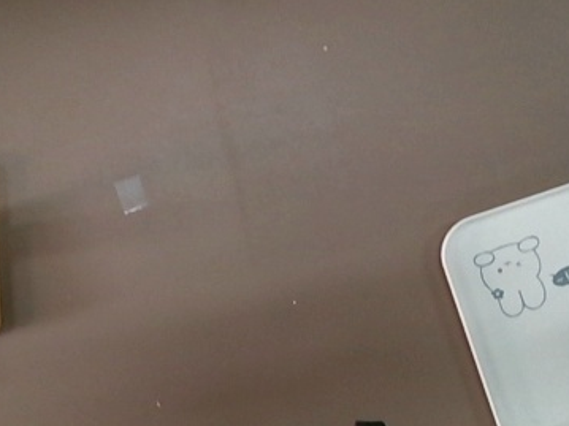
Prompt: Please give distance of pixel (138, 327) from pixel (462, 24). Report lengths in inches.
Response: 15.6

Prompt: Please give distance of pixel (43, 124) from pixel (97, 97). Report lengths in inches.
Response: 2.2

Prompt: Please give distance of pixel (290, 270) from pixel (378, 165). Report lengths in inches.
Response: 4.8

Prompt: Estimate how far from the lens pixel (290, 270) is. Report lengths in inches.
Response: 21.8

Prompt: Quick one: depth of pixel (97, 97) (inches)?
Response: 21.4

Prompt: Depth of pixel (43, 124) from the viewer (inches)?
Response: 21.2

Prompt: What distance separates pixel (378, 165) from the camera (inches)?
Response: 22.0

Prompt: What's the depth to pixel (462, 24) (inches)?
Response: 22.2

